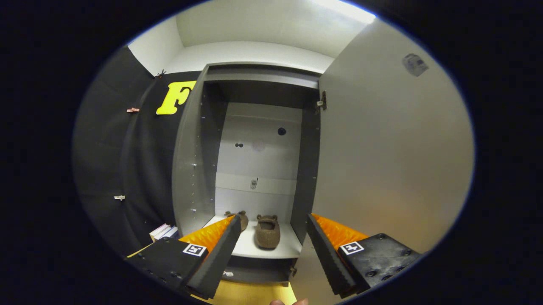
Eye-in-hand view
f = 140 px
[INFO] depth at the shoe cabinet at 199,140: 14.5 inches.
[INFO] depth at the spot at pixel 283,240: 15.7 inches.
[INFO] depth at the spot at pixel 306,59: 32.0 inches.
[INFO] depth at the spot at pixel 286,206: 22.5 inches.
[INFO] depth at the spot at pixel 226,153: 22.4 inches.
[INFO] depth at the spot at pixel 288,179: 22.9 inches.
